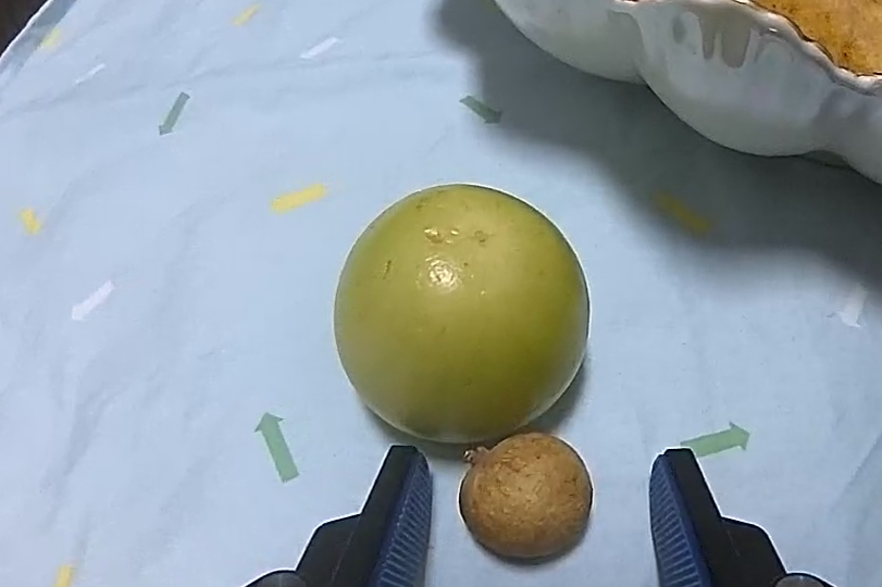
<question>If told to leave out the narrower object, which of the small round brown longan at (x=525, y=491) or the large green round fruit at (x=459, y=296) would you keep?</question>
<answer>The large green round fruit</answer>
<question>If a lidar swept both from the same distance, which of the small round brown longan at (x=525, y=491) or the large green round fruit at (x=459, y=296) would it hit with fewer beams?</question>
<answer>The small round brown longan</answer>
